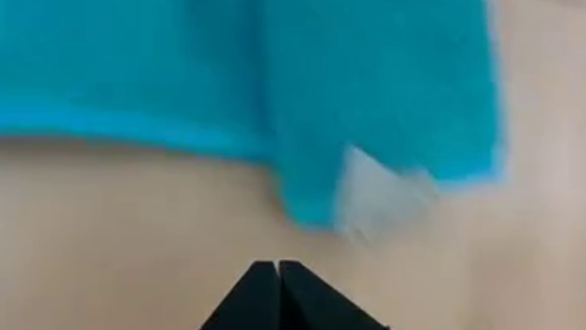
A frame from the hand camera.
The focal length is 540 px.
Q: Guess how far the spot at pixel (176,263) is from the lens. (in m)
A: It's 0.141 m away.
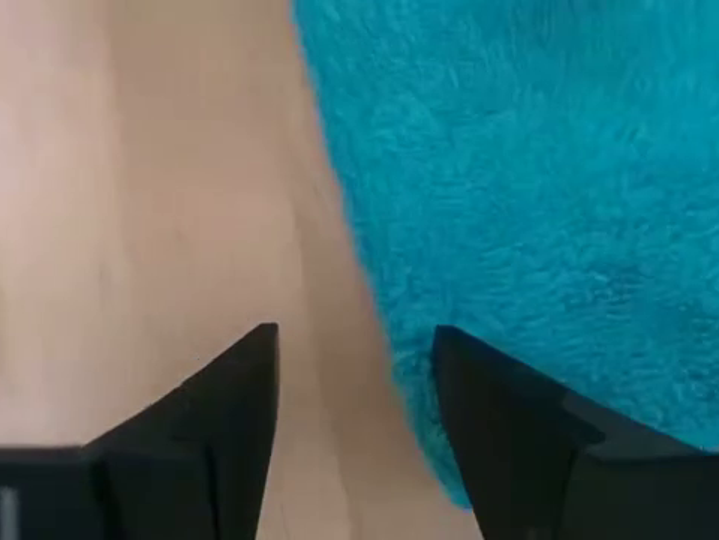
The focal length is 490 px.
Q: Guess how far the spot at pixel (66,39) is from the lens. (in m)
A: It's 0.140 m away.
